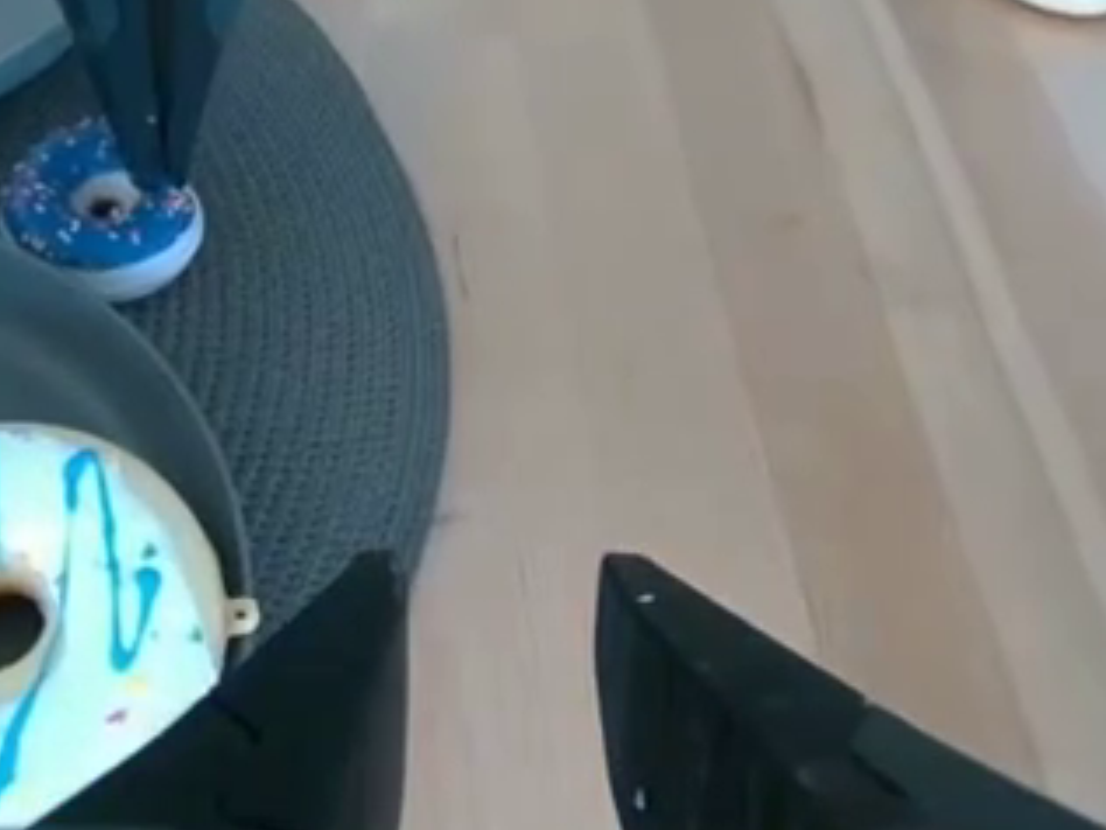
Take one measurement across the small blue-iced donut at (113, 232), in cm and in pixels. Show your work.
True size ≈ 4.8 cm
Edge pixels: (29, 158), (177, 276)
Size in the image = √((177 − 29)² + (276 − 158)²) = 189 px
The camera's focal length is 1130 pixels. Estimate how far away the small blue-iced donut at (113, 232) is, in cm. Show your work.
Depth = focal length × true size / size in the image = 1130 × 4.8 / 189 = 28.7 cm
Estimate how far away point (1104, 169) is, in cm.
36.8
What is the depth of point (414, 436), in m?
0.271
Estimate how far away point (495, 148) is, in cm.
32.8
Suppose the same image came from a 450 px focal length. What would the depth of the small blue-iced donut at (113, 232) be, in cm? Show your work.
Depth = focal length × true size / size in the image = 450 × 4.8 / 189 = 11.4 cm
